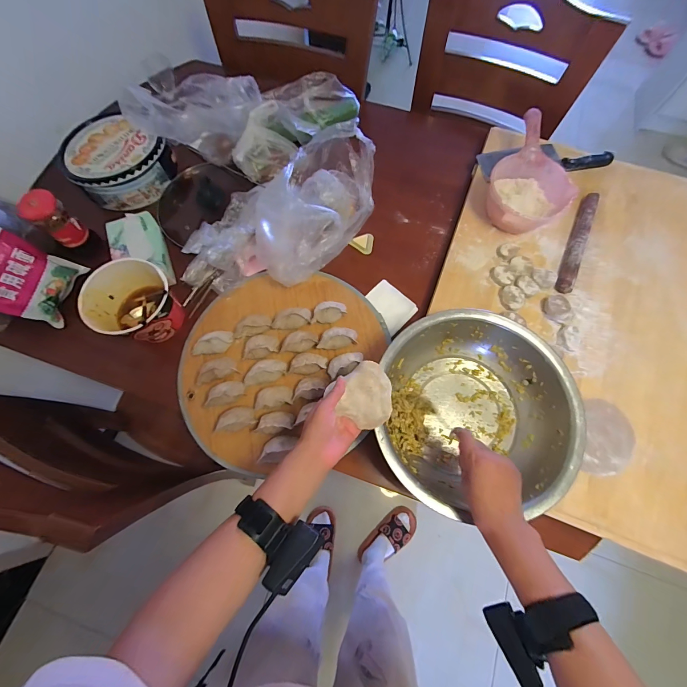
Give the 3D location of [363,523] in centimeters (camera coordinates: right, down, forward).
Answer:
(7.2, 66.3, 119.7)

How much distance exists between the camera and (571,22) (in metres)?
0.736

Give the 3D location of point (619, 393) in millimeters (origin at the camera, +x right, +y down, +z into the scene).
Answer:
(487, 89, 573)

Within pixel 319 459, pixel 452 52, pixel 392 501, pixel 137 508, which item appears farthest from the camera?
pixel 392 501

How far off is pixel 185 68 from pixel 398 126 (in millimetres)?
583

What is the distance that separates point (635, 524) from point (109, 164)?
3.796ft

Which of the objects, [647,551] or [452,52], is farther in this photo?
[452,52]

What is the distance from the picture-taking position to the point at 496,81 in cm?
86.8

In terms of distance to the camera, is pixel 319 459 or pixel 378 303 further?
pixel 378 303

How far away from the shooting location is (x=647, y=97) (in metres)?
1.766

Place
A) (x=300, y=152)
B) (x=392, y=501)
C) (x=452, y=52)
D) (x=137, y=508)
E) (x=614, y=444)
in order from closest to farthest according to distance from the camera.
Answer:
(x=137, y=508)
(x=614, y=444)
(x=300, y=152)
(x=452, y=52)
(x=392, y=501)

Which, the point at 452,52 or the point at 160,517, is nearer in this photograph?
the point at 452,52

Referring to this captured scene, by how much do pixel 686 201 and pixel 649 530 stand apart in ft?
2.147

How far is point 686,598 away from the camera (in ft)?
3.705

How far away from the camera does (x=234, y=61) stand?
91.5 cm

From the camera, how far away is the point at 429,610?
3.745 feet

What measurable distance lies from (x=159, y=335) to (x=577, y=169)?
95.0cm

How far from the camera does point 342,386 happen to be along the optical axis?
458 mm

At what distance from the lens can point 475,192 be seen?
0.706 metres

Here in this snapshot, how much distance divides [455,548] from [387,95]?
2.571m

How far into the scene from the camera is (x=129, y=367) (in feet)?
2.196

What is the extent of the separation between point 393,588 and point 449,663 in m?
0.260

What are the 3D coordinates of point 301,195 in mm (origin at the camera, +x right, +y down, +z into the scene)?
(-79, -280, 615)
